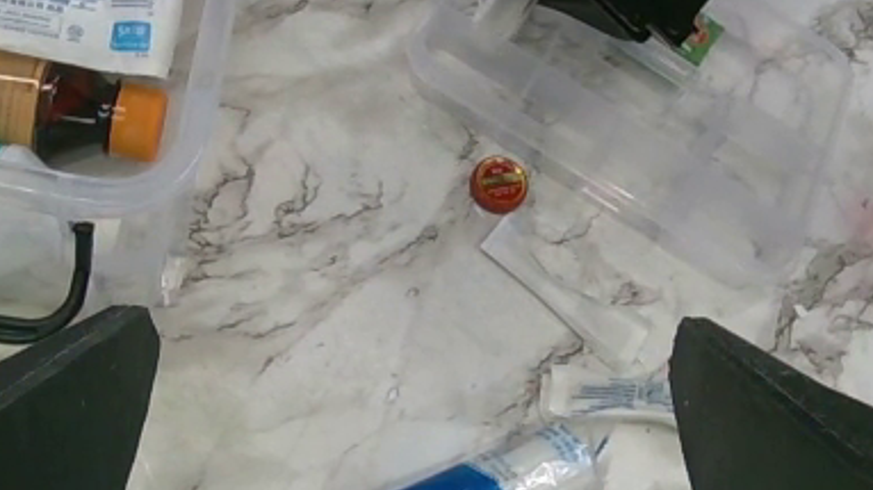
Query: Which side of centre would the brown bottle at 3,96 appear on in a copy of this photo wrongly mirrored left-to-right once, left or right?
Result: Right.
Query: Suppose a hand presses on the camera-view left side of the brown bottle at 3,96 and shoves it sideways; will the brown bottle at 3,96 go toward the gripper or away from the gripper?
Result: Toward the gripper.
